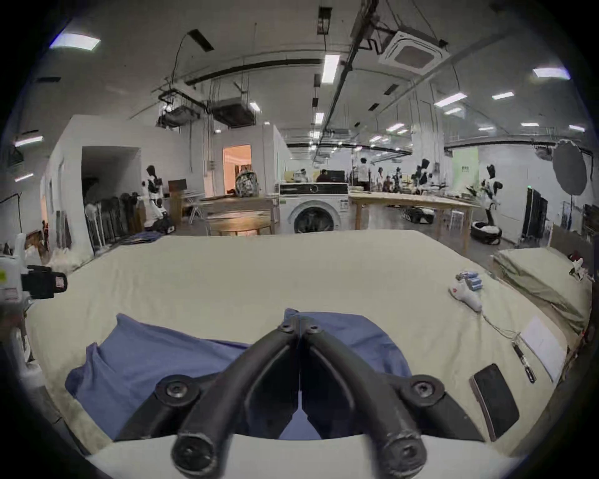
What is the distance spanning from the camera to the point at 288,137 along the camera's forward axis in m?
7.940

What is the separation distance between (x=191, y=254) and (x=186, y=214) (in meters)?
4.981

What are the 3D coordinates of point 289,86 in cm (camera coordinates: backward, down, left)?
(-563.0, -643.5, 42.2)

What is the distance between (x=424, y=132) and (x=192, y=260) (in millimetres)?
7476

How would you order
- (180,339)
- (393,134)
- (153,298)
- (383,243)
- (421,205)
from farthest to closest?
(393,134), (421,205), (383,243), (153,298), (180,339)

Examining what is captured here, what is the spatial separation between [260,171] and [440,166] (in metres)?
6.667

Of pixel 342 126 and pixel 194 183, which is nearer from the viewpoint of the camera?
pixel 194 183

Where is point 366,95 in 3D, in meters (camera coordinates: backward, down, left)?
(-6.141, -6.749, -3.134)

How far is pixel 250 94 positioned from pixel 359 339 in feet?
29.075

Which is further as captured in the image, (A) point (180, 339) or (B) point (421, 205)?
(B) point (421, 205)

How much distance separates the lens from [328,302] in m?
0.432

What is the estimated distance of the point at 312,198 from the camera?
1442 millimetres

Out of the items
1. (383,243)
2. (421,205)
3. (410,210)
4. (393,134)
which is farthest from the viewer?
(393,134)

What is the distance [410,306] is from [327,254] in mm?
397

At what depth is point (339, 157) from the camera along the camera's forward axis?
7.598 meters

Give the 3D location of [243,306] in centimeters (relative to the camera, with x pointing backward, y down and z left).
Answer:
(-41.8, 17.0, 14.3)

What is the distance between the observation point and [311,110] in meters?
7.276

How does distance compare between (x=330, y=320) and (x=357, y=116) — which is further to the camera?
(x=357, y=116)

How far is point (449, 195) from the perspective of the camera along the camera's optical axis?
3.518 meters

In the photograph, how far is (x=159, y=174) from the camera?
3.994 meters

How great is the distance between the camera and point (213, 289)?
18.81 inches

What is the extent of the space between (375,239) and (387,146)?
8.677 meters

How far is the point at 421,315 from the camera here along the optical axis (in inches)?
13.44
